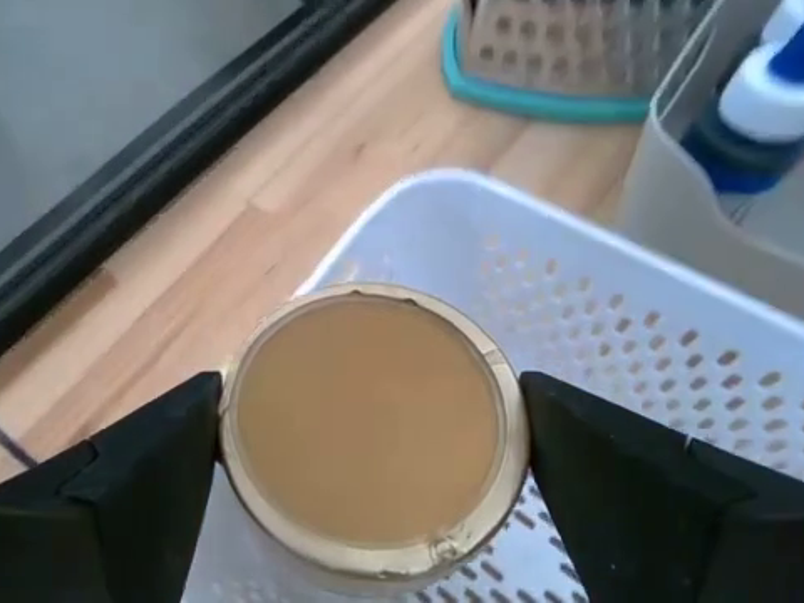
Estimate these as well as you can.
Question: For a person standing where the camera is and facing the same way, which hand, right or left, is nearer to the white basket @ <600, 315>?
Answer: right

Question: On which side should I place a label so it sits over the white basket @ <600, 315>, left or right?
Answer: right

